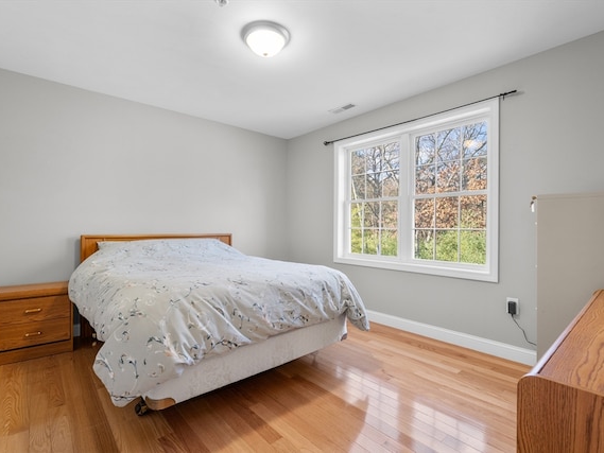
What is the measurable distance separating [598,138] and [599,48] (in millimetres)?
622

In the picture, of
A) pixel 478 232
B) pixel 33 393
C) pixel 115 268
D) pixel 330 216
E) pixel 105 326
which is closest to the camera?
pixel 105 326

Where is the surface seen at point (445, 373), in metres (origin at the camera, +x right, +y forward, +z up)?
(1.04, 2.26, -1.08)

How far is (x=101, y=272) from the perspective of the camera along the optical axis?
2.27 meters

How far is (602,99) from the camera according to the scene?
85.4 inches

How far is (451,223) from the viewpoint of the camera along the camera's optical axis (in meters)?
3.01

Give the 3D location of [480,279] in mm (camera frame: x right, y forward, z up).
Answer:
(1548, 2713, -462)

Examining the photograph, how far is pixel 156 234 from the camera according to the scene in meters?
3.34

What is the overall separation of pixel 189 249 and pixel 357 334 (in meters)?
1.94

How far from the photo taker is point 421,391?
201 cm

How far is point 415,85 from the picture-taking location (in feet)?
9.64

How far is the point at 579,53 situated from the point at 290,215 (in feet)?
11.2

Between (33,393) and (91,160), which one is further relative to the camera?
(91,160)

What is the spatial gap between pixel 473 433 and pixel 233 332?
1364 millimetres

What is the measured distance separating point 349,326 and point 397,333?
0.51 m

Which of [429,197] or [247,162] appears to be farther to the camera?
[247,162]

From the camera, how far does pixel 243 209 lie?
421 centimetres

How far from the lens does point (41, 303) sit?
243cm

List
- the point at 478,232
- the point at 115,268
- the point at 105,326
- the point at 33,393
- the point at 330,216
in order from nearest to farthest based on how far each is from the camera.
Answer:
the point at 105,326 → the point at 33,393 → the point at 115,268 → the point at 478,232 → the point at 330,216

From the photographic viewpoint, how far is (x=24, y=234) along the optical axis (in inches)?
105

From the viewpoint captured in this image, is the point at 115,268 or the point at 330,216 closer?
the point at 115,268

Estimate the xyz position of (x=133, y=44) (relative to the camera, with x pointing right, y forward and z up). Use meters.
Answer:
(-1.26, 2.23, 1.36)

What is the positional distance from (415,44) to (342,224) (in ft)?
7.11
